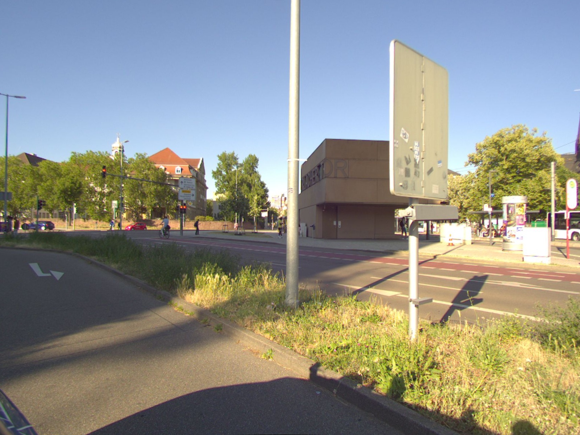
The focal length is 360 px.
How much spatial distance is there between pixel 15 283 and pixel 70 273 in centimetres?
183

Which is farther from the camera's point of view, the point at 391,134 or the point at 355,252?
the point at 355,252

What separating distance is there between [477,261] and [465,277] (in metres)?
4.60

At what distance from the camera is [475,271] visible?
11.4 meters

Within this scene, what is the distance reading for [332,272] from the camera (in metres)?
11.2

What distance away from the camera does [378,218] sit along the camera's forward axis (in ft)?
104

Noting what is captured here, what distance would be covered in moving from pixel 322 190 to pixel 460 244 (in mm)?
10329

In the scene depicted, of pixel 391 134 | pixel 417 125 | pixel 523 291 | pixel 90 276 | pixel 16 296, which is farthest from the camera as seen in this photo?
pixel 90 276

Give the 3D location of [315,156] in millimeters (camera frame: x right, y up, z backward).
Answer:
(2238, 5088, -30930)

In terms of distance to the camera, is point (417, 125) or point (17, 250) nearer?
point (417, 125)

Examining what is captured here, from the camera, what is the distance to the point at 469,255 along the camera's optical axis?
688 inches

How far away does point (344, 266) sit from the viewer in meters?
12.8

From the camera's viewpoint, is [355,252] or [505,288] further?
[355,252]

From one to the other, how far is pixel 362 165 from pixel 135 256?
60.7 ft

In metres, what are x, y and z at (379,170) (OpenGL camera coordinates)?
(6.79, 3.44, -27.63)

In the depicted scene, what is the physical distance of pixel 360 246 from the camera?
2444 centimetres

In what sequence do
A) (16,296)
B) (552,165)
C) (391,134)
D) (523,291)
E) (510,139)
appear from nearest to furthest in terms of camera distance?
(391,134), (16,296), (523,291), (552,165), (510,139)

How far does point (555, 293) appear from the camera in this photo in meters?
7.78

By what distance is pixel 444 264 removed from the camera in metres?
13.3

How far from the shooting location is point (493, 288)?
851 cm

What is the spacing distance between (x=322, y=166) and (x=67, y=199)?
65.5m

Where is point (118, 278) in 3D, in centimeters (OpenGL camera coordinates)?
(-450, -156, -938)

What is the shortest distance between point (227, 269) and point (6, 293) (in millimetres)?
4826
